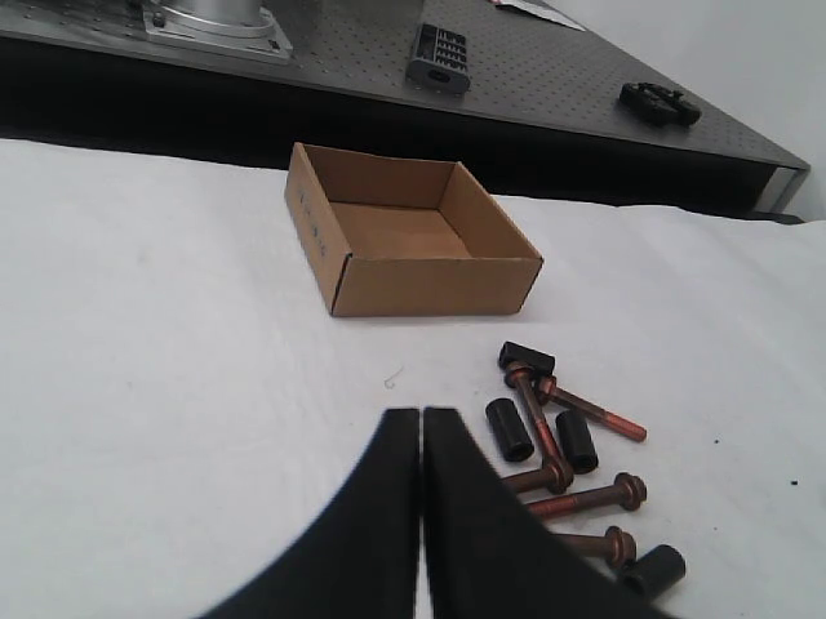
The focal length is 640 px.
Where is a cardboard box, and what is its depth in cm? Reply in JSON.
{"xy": [405, 237], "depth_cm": 50.6}
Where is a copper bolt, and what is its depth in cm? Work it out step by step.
Pixel: (549, 392)
Edges: (536, 386), (645, 428)
Size in pixels = √((645 − 536)² + (428 − 386)²) = 117 px
Physical size ≈ 7.1 cm
Distance = focal length × physical size / size in pixels = 640 × 7.1 / 117 = 38.8 cm
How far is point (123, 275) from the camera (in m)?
0.379
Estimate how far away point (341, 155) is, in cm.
49.3
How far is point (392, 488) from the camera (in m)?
0.087
